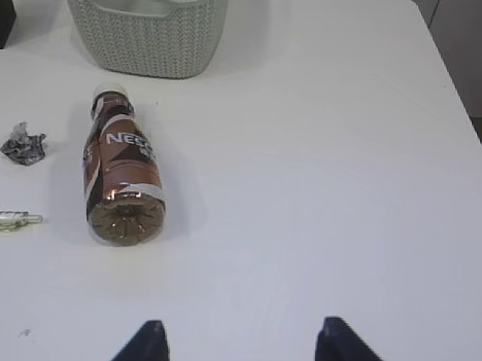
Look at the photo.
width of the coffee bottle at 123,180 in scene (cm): 5
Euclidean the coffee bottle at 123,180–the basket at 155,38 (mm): 193
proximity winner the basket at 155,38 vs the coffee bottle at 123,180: coffee bottle
